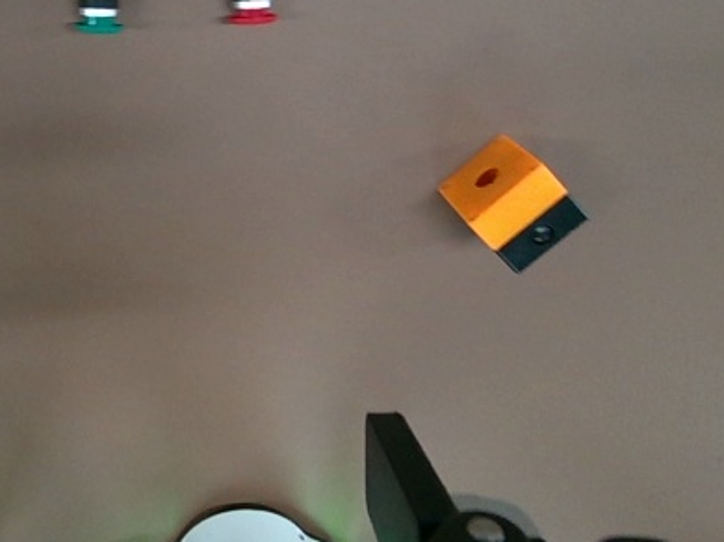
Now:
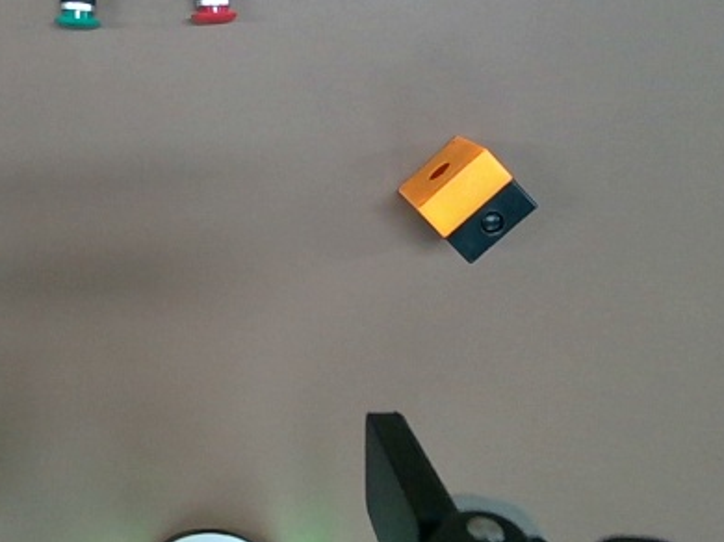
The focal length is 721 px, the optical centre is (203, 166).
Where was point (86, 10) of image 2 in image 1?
[107, 15]
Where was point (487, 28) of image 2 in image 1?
[541, 22]
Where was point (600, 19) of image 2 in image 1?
[659, 10]
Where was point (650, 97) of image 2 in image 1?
[700, 90]
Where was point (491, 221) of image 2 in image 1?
[540, 233]
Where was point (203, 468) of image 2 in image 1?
[234, 451]
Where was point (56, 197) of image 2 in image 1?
[79, 207]
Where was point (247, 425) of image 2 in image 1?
[278, 412]
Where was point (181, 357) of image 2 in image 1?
[212, 354]
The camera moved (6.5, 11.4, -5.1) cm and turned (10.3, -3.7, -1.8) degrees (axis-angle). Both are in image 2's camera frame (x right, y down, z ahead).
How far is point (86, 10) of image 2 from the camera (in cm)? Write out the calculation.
In image 1: (107, 15)
Lens distortion: small
Without the rotation = (107, 15) rotated by (-10.3, 3.7, 1.8) degrees = (158, 145)
Shift in y = 145 - 10 = 135 px
Pixels from centre = 145 - 166 = -21 px
Depth = (focal length × move down - pixels from centre × move ahead) / shift = (721 × 11.4 - (-21) × (-5.1)) / 135 = (8219.4 - 107.1) / 135 = 8112.3 / 135 = 60.1 cm
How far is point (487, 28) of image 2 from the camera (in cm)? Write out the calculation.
In image 1: (541, 22)
Lens distortion: small
Without the rotation = (541, 22) rotated by (-10.3, 3.7, 1.8) degrees = (595, 162)
Shift in y = 162 - 28 = 134 px
Pixels from centre = 162 - 166 = -4 px
Depth = (focal length × move down - pixels from centre × move ahead) / shift = (721 × 11.4 - (-4) × (-5.1)) / 134 = (8219.4 - 20.4) / 134 = 8199 / 134 = 61.2 cm
